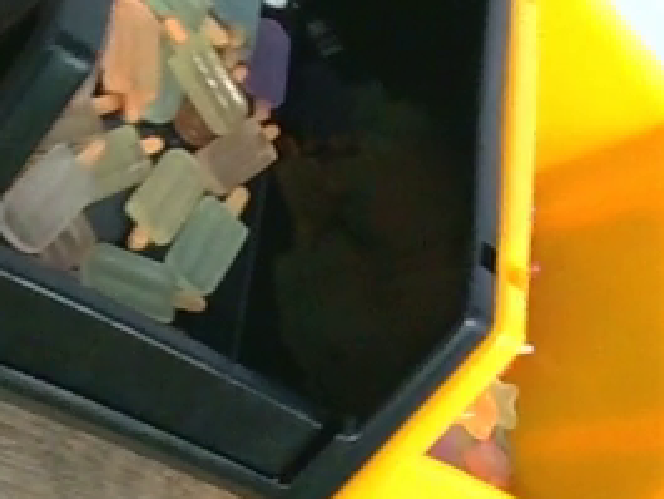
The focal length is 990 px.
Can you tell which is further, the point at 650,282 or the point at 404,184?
the point at 650,282

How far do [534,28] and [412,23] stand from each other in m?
0.03

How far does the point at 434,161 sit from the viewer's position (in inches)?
9.74

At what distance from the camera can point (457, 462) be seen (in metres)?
0.32

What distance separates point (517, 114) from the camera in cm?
25.3

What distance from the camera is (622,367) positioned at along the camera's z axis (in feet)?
1.07

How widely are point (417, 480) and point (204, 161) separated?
10.2cm

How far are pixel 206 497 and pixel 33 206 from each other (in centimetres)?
8.7

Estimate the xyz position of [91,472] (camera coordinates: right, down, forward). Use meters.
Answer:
(-0.057, 0.053, 0.227)

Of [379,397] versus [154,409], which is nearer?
[154,409]

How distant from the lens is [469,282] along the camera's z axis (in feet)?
0.73

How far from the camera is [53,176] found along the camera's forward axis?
22.7 cm

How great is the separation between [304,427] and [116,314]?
2.17 inches

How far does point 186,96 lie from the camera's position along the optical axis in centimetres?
26.9

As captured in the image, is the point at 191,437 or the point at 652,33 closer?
the point at 191,437

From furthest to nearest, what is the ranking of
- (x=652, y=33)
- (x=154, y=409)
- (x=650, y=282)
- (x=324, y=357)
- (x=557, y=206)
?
(x=652, y=33), (x=557, y=206), (x=650, y=282), (x=324, y=357), (x=154, y=409)

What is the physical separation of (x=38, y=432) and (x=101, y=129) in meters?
0.08

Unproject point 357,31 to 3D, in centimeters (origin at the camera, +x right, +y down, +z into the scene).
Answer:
(0.7, -6.5, 29.7)

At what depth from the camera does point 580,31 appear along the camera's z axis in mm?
320

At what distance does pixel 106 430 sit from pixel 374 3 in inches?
6.26

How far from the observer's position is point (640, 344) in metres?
0.33

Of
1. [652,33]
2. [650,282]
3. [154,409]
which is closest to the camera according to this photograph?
[154,409]

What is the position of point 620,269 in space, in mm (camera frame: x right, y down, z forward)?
(99, 7, 345)
